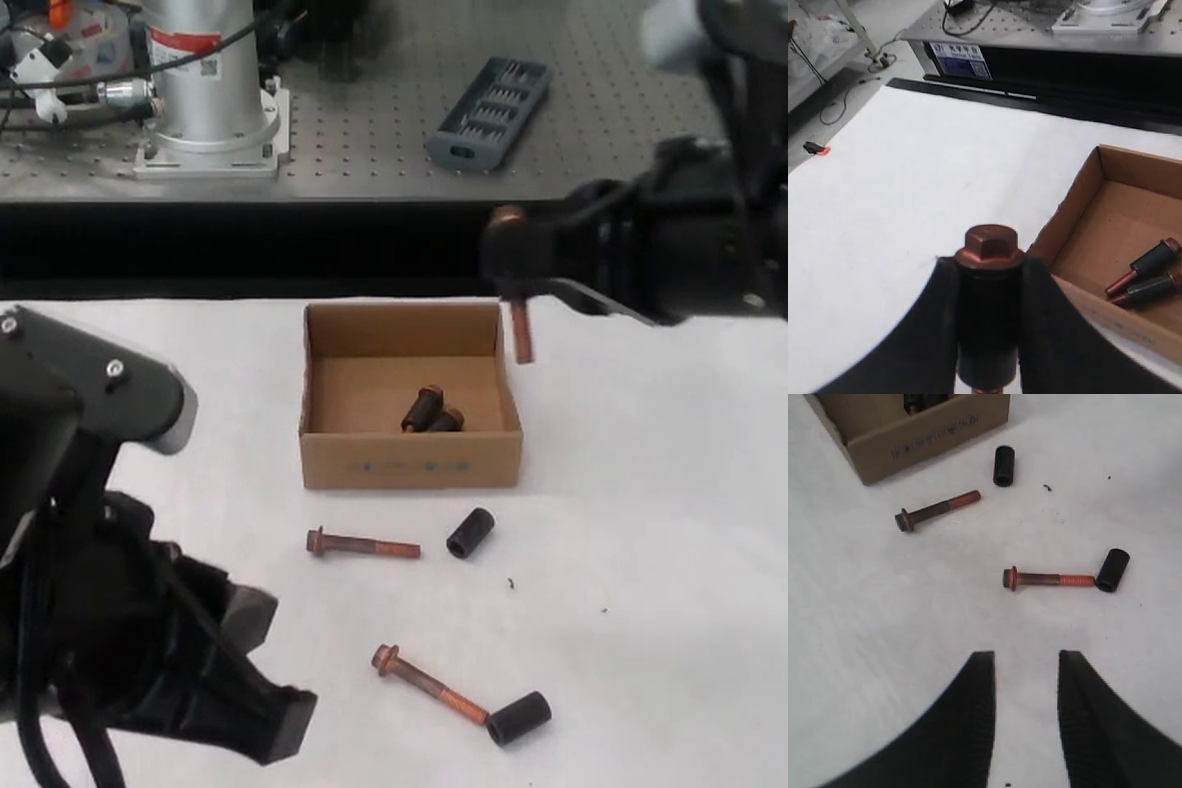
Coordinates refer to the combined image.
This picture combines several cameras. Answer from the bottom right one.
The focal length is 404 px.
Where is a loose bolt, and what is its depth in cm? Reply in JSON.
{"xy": [1051, 579], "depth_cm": 31.6}
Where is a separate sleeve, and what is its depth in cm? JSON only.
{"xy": [1003, 466], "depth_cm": 35.0}
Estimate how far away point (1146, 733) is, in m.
0.075
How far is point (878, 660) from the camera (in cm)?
28.9
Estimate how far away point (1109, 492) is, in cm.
36.3
